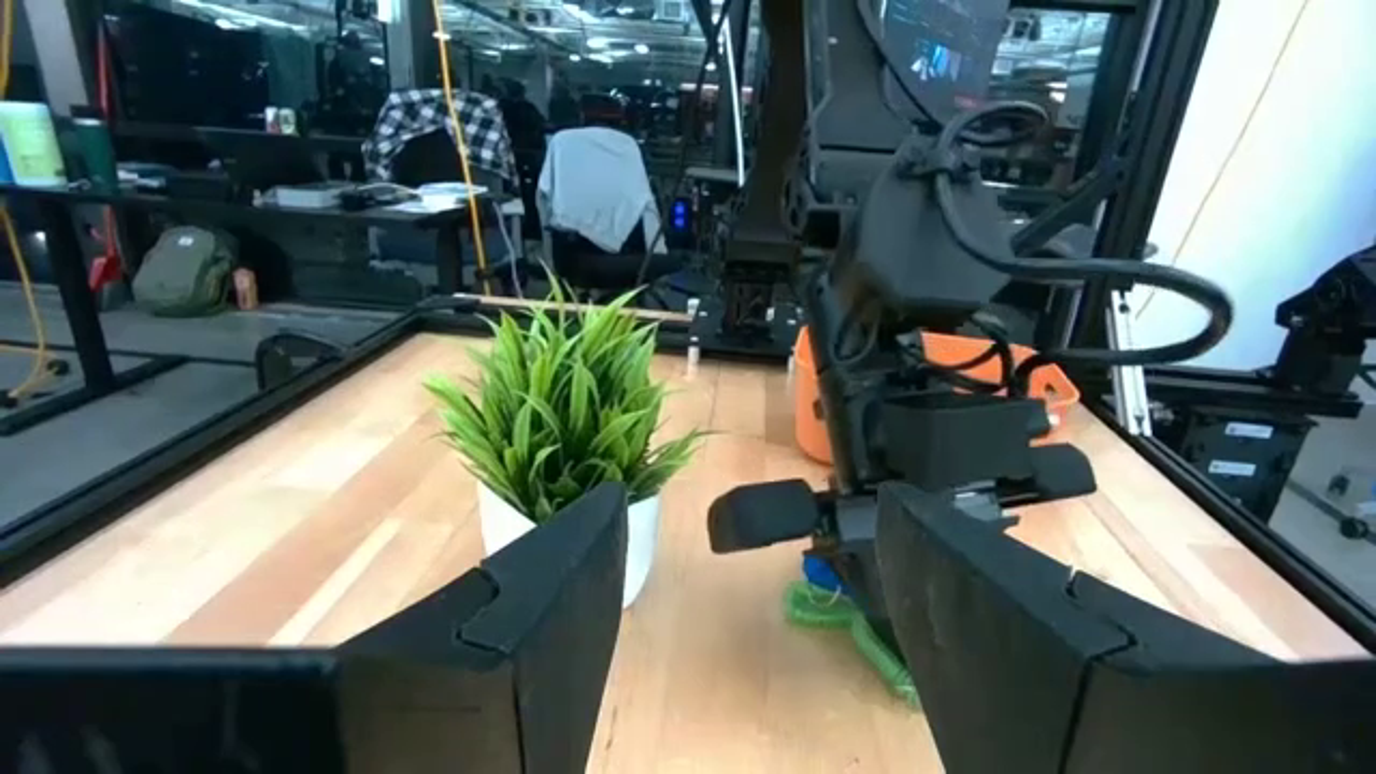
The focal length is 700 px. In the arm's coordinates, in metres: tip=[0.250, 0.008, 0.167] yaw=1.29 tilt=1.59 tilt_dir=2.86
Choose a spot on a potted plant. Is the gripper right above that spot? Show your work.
Potted plant: pixel (551, 422)
Spot straight below the gripper: below the image
Error right in the image: about -0.065 m
Error up in the image: about 0.175 m
Image right, in the arm's axes = (cos(yaw), sin(yaw)) = (cos(1.29), sin(1.29)) = (0.277, 0.961)
Image up, in the arm's axes = (-sin(yaw), cos(yaw)) = (-0.961, 0.277)
Move = error right * image right + error up * image up = -0.065 * (0.277, 0.961) + 0.175 * (-0.961, 0.277) = (-0.186, -0.014) m
Target = tip + move = (0.250, 0.008) + (-0.186, -0.014) = (0.064, -0.006) m
Distance to move = sqrt((-0.186)^2 + (-0.014)^2) = 0.187 m
Lined up (within 0.02 m)? 0.187 >= 0.02, so no
